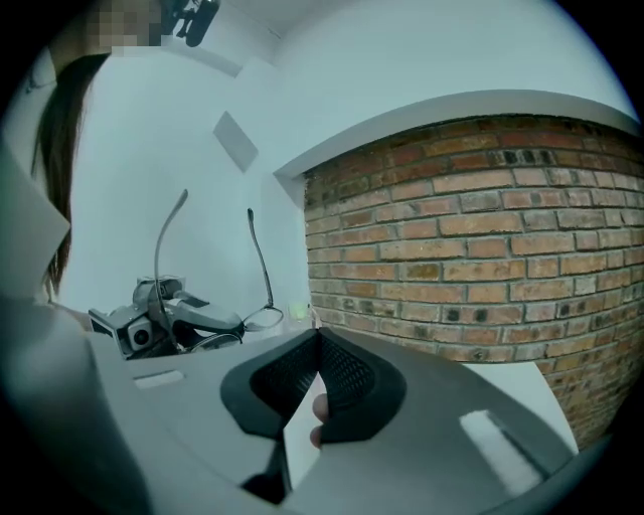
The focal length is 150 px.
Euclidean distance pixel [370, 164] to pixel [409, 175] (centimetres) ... 14
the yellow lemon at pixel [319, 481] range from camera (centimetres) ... can't see any yellow lemon
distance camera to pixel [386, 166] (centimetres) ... 42
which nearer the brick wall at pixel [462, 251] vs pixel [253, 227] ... brick wall at pixel [462, 251]
